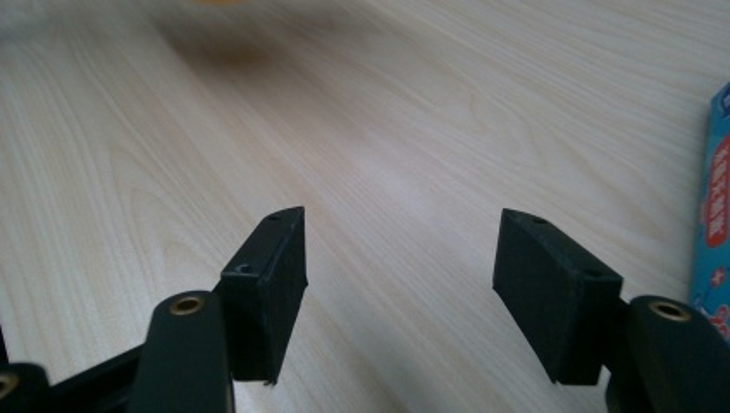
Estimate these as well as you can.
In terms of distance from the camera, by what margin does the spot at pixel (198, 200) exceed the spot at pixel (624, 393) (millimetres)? Just about 122 millimeters.
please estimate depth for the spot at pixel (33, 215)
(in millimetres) It's roughly 185 millimeters from the lens.
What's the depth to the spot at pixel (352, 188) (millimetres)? 185 millimeters.
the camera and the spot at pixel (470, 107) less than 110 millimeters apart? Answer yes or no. no
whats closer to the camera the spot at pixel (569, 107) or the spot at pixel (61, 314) Going with the spot at pixel (61, 314).
